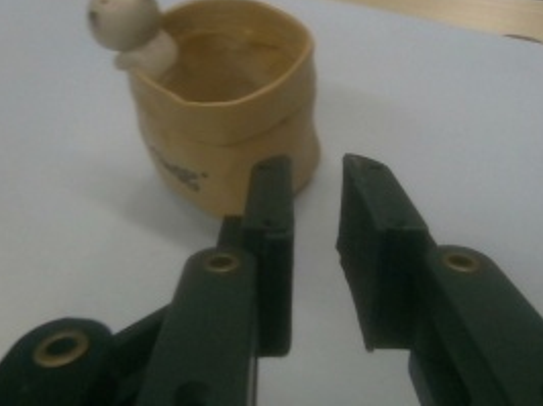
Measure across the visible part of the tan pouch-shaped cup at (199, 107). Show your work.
Actual size: about 7.2 cm
Endpoints: (137, 111), (312, 101)
Apparent size = sqrt((312 - 137)^2 + (111 - 101)^2) = 175 px
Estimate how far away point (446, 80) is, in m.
0.268
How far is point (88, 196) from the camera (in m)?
0.230
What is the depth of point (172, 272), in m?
0.196
